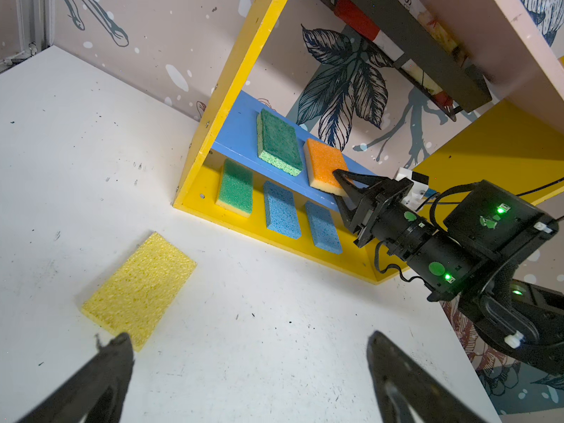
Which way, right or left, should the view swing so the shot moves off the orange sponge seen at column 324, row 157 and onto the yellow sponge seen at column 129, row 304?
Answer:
left
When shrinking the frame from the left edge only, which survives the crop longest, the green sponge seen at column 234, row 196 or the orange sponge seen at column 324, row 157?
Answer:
the orange sponge
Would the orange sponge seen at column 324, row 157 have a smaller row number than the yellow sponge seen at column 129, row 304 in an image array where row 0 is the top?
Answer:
yes
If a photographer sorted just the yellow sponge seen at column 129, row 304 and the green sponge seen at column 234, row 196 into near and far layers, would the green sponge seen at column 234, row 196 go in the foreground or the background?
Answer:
the background
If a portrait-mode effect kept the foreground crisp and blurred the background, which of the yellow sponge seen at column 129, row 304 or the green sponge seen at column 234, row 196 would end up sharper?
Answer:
the yellow sponge
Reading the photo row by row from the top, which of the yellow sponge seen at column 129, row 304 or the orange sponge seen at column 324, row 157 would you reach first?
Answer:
the orange sponge
